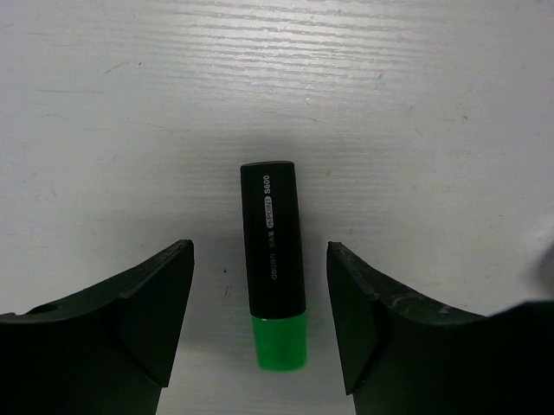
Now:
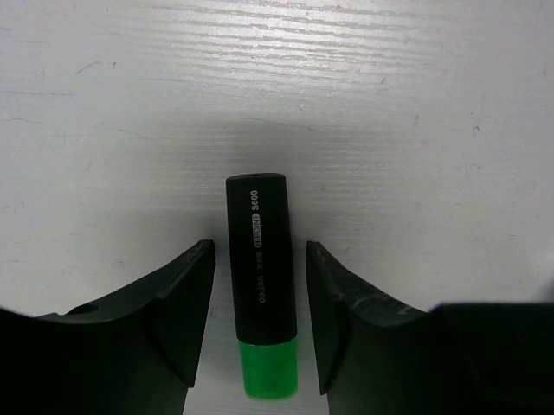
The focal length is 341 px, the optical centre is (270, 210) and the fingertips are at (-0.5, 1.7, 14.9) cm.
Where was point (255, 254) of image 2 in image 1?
[268, 234]
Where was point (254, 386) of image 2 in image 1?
[267, 359]
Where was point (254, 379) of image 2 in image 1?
[266, 354]
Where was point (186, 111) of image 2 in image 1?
[204, 105]
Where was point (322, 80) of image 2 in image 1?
[326, 76]
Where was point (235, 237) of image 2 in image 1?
[248, 219]
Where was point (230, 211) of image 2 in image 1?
[244, 195]
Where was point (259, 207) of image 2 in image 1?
[271, 191]
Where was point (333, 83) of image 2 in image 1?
[336, 79]
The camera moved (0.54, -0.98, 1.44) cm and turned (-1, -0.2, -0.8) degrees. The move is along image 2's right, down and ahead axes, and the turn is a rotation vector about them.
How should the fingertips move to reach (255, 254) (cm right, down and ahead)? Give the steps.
Same point in image 1: (268, 234)
Lens distortion: small
Without the rotation = (268, 234) rotated by (1, 0.2, 0.8) degrees = (269, 228)
Parallax in y = 228 − 254 = -26 px
Pixels from centre = 228 − 210 = 18 px
Depth = (focal length × move down − pixels from centre × move ahead) ÷ parallax = (341 × (-0.98) − 18 × 1.44) ÷ (-26) = (-334.18 − 25.92) ÷ (-26) = -360.1 ÷ (-26) = 13.9 cm
Right of the camera = (x − centre x) × depth ÷ focal length = (255 − 270) × 13.9 ÷ 341 = -0.6 cm
Down from the camera = (y − centre y) × depth ÷ focal length = (254 − 210) × 13.9 ÷ 341 = 1.8 cm
Offset = (right, down, depth) − fingertips = (-0.6, 1.8, 13.9) − (-0.5, 1.7, 14.9) = (-0.1, 0.1, -1.0) cm
Would closing now pinch that exact spot? yes
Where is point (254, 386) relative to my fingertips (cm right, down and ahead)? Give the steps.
Same point in image 1: (267, 359)
Lens distortion: small
Without the rotation = (267, 359) rotated by (1, 0.2, 0.8) degrees = (266, 352)
Parallax in y = 352 − 386 = -34 px
Pixels from centre = 352 − 210 = 142 px
Depth = (focal length × move down − pixels from centre × move ahead) ÷ parallax = (341 × (-0.98) − 142 × 1.44) ÷ (-34) = (-334.18 − 204.48) ÷ (-34) = -538.66 ÷ (-34) = 15.8 cm
Right of the camera = (x − centre x) × depth ÷ focal length = (254 − 270) × 15.8 ÷ 341 = -0.7 cm
Down from the camera = (y − centre y) × depth ÷ focal length = (386 − 210) × 15.8 ÷ 341 = 8.2 cm
Offset = (right, down, depth) − fingertips = (-0.7, 8.2, 15.8) − (-0.5, 1.7, 14.9) = (-0.2, 6.5, 0.9) cm
Would closing now pinch that exact spot? no
